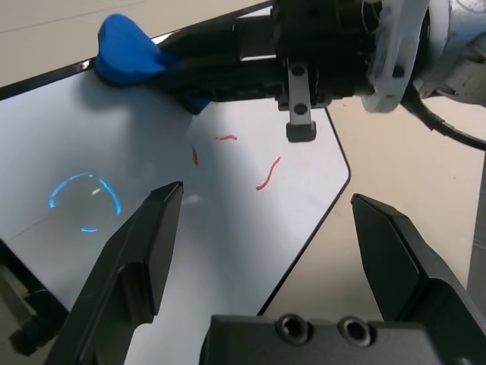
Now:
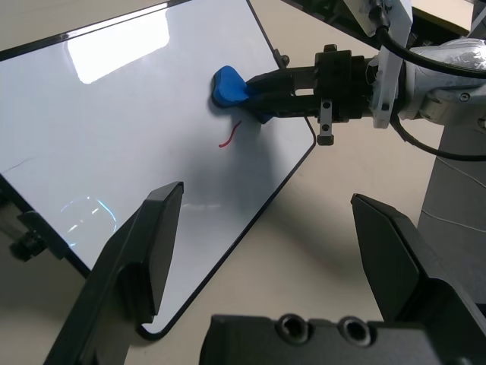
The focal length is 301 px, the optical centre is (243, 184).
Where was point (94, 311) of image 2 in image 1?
on the gripper
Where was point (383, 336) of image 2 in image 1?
on the gripper
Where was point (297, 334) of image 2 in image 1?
on the gripper
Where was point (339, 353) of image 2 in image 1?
on the gripper
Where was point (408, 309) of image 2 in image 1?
on the gripper
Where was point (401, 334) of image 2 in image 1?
on the gripper
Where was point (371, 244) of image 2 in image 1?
on the gripper
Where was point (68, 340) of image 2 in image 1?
on the gripper
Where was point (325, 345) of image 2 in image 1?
on the gripper
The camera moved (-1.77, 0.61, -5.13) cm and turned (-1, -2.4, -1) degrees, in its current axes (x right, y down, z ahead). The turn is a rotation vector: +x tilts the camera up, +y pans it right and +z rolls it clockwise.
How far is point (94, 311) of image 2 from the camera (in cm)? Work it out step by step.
Same point in image 1: it moves with the camera, so can't triangulate
Estimated depth ≈ 6.3 cm
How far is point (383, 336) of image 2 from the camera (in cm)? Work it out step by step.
Same point in image 1: it moves with the camera, so can't triangulate
Estimated depth ≈ 5.8 cm
